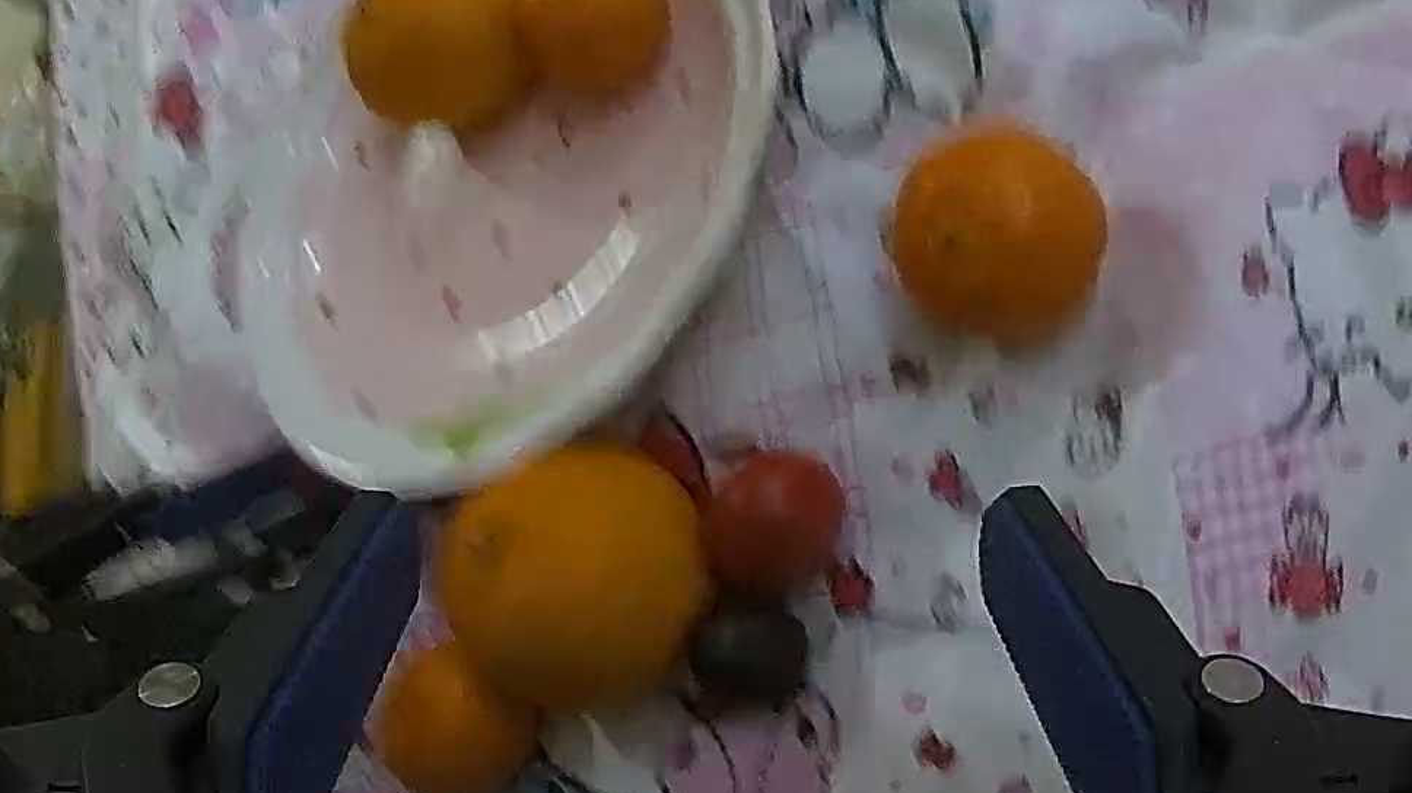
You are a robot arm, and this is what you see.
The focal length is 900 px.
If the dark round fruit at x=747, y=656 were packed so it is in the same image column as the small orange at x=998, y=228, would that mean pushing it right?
yes
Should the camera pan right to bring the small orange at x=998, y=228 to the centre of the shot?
yes
